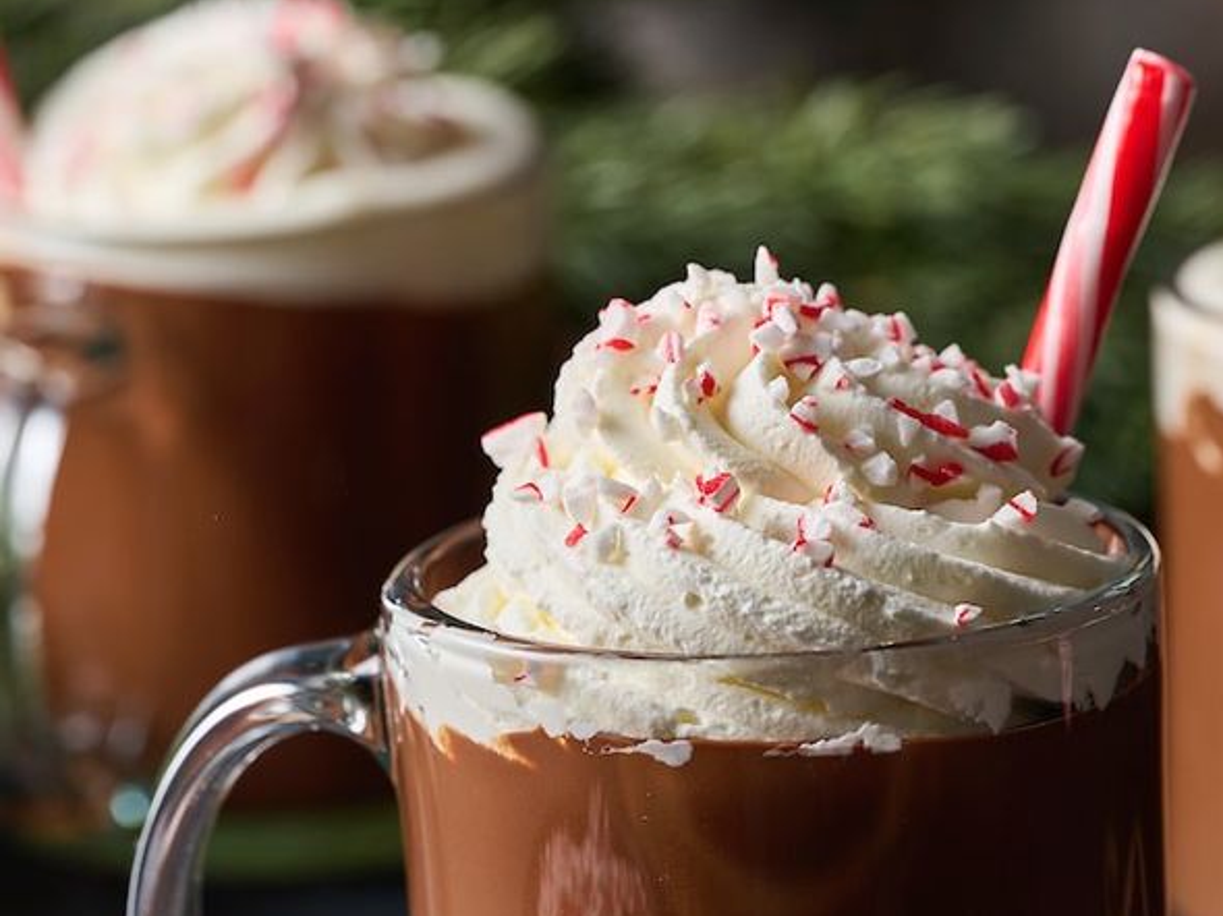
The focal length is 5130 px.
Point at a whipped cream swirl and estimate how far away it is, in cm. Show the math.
Location: (784, 512)
Endpoints: (496, 485), (1114, 539)
Span in pixels = √((1114 - 496)² + (539 - 485)²) = 620 px
Actual span ≈ 6.6 cm
Depth = focal length · actual span / span in pixels = 5130 · 6.6 / 620 = 54.6 cm
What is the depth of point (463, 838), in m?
0.557
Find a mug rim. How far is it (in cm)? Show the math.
Location: (927, 643)
Endpoints: (384, 622), (1153, 581)
Span in pixels = √((1153 - 384)² + (622 - 581)²) = 770 px
Actual span ≈ 8.3 cm
Depth = focal length · actual span / span in pixels = 5130 · 8.3 / 770 = 55.3 cm
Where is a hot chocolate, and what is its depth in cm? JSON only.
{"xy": [753, 896], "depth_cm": 53.7}
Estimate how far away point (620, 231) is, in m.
0.816
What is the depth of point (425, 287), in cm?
73.6
